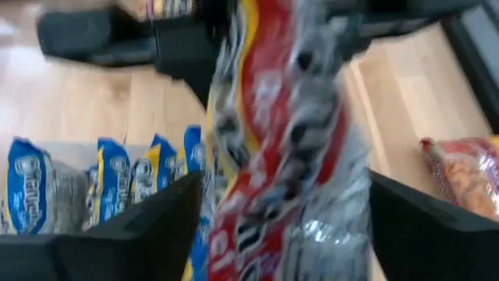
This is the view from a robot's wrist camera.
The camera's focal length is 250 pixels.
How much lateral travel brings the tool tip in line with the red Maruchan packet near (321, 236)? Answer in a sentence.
Lining my fingers up with the red Maruchan packet near (321, 236) takes a sideways move of 0.011 m to the right.
